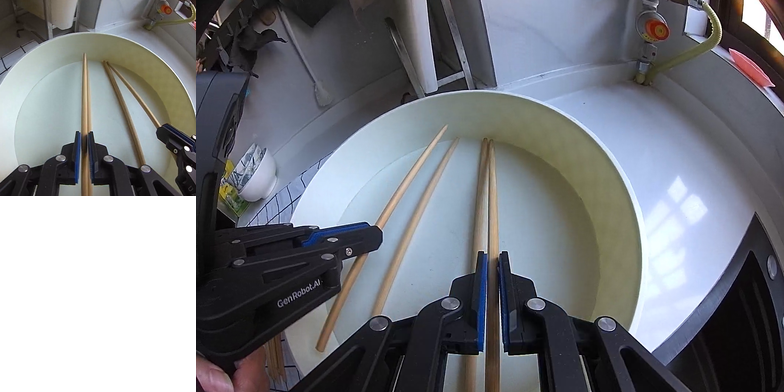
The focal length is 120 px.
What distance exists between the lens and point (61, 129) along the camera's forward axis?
0.151m

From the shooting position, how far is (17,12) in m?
0.243

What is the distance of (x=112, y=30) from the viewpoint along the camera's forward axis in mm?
275

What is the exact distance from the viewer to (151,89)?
0.220 metres

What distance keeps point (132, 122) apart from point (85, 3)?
0.245 meters

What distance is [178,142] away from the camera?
4.13 inches

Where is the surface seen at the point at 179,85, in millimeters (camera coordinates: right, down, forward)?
(142, -23, 176)

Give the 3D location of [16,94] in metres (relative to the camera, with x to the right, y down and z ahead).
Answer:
(-0.106, -0.006, 0.133)

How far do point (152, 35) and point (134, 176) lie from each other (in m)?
0.470

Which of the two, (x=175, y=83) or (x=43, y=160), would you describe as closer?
(x=43, y=160)

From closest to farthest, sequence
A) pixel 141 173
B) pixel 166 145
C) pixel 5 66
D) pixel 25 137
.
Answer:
pixel 141 173
pixel 166 145
pixel 25 137
pixel 5 66

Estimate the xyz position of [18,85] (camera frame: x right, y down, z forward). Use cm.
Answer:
(-10.2, -1.7, 13.3)

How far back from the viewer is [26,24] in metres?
0.240

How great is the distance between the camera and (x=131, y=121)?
17.7 cm

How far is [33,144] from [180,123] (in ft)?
0.788

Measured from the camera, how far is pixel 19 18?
0.841ft

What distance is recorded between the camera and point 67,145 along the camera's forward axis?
0.307 feet

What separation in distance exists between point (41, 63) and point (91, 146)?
0.435 ft

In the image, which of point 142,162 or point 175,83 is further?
point 175,83

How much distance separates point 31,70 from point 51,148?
0.356 ft

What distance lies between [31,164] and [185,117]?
250 millimetres

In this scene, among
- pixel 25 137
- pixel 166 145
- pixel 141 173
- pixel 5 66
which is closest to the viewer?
pixel 141 173

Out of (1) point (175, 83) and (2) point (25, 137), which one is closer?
(2) point (25, 137)
